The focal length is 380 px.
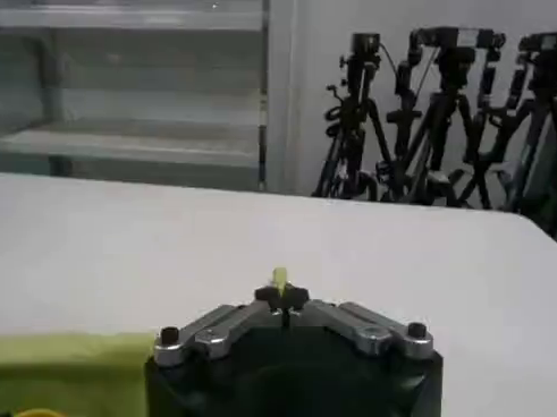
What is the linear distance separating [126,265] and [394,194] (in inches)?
37.13

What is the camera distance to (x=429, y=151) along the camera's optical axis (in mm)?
1144

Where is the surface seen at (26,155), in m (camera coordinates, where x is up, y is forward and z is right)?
(0.198, 1.391, -0.948)

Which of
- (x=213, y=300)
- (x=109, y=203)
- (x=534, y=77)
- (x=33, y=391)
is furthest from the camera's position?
(x=534, y=77)

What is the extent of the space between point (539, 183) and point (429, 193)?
307 mm

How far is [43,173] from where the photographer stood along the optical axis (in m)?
1.503

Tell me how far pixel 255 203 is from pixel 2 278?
13.10 inches

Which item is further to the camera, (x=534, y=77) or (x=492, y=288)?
(x=534, y=77)

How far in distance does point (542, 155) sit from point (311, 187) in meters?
0.803

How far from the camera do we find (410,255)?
1.464ft

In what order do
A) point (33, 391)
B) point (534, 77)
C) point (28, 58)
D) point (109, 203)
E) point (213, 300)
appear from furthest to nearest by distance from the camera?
point (28, 58) → point (534, 77) → point (109, 203) → point (213, 300) → point (33, 391)

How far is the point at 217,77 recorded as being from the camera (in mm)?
1375

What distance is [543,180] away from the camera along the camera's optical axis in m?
1.084

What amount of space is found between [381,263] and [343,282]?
6.6 centimetres

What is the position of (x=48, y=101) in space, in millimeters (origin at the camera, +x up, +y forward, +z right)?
(419, 1453, -902)

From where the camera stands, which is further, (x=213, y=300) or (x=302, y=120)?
(x=302, y=120)

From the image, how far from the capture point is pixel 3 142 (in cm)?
117.0

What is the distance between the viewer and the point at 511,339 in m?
0.319

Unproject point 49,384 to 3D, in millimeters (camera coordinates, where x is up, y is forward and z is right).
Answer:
(-121, 252, -158)

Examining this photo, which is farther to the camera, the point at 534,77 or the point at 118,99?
the point at 118,99

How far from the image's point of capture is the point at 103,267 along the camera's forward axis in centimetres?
39.9

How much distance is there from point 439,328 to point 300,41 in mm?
1338

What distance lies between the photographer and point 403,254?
0.449 m
